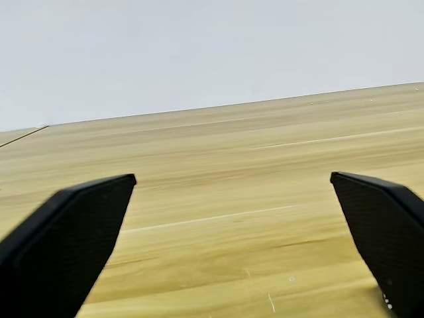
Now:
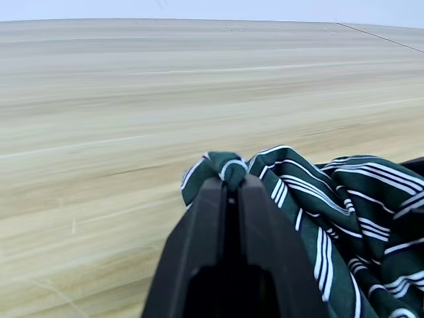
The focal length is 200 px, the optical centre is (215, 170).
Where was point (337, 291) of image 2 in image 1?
out of view
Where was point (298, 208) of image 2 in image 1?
out of view
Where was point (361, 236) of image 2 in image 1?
out of view
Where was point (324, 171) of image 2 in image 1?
out of view
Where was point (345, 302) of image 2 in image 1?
out of view
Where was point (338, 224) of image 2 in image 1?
out of view
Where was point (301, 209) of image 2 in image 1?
out of view
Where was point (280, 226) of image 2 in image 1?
on the gripper
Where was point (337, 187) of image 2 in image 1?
out of view
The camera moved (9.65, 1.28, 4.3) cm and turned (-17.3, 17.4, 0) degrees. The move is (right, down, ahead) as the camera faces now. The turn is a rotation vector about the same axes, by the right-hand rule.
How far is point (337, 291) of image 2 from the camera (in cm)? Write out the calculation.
In image 1: out of view, so can't triangulate
Depth ≈ 10.2 cm
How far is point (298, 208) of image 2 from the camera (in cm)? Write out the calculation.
In image 1: out of view, so can't triangulate
Depth ≈ 12.9 cm
